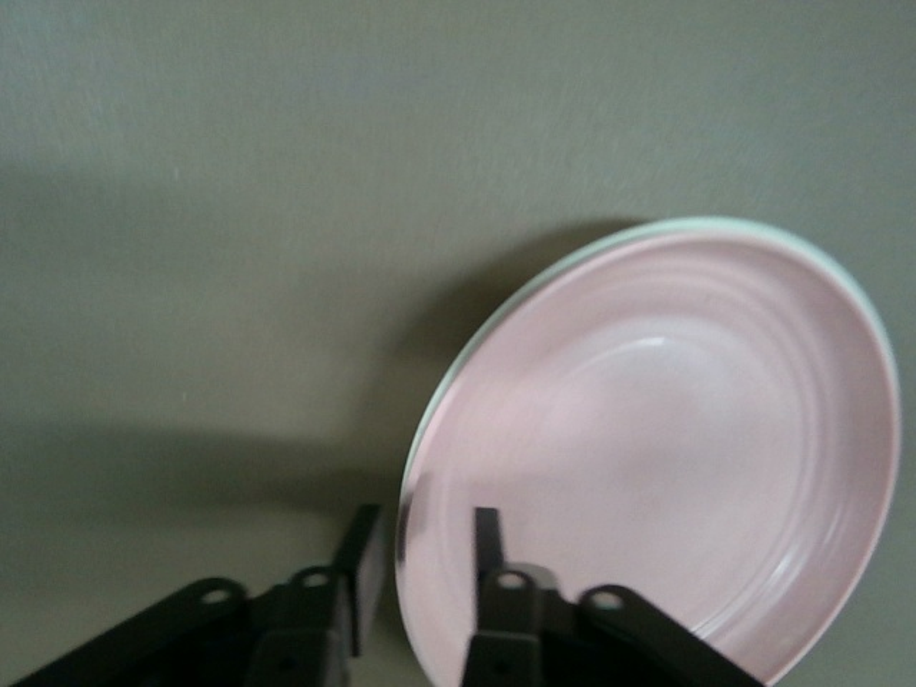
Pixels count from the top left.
### Fingertips to the pink plate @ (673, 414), what's the distance? [millimetres]
approx. 94 mm

